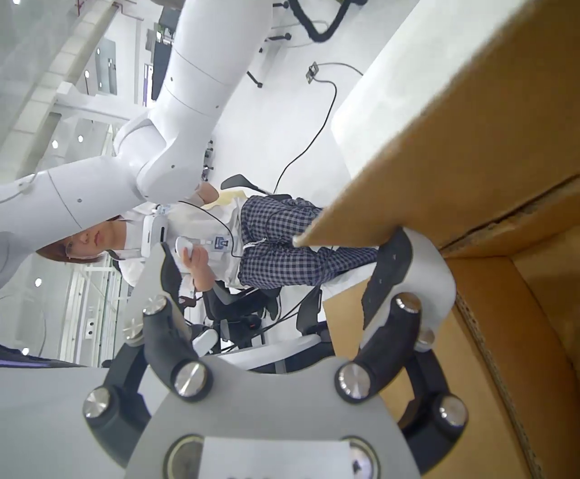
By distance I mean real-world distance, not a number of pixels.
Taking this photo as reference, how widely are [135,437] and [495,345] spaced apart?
0.181 meters

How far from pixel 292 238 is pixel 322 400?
2.395 ft

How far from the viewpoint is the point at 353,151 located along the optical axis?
0.410 m

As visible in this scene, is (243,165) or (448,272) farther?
(243,165)

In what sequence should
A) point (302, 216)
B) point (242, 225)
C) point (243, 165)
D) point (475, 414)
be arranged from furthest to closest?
point (243, 165)
point (242, 225)
point (302, 216)
point (475, 414)

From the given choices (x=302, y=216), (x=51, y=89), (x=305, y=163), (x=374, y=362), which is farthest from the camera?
(x=51, y=89)

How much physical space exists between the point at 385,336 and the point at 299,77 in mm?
1982

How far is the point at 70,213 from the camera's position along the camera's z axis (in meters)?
0.274

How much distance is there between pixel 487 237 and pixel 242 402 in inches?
6.10

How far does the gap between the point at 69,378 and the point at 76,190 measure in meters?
0.231

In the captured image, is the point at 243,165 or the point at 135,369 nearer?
the point at 135,369

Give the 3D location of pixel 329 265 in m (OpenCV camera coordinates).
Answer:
(0.164, 0.118, 0.748)

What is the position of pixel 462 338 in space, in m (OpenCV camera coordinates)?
(0.109, 0.064, 0.121)

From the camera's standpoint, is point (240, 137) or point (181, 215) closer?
point (181, 215)

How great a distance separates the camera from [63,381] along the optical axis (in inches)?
8.74

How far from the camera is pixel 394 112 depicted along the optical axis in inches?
13.03

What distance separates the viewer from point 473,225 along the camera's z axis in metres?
0.119

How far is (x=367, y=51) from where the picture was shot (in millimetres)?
1095

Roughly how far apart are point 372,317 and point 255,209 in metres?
0.797

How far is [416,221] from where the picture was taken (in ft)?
0.345

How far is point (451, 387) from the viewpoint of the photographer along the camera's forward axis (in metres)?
0.122

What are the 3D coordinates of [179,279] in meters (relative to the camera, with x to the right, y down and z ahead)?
(-0.049, 0.023, 0.103)

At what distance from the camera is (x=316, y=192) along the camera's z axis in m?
1.389
